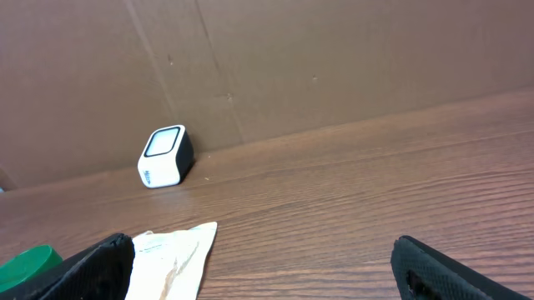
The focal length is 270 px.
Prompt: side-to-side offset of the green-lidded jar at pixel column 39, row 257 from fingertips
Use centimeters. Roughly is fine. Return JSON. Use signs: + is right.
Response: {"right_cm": -25}

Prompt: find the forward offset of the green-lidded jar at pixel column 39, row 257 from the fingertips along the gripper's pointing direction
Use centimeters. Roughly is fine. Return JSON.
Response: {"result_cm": 15}

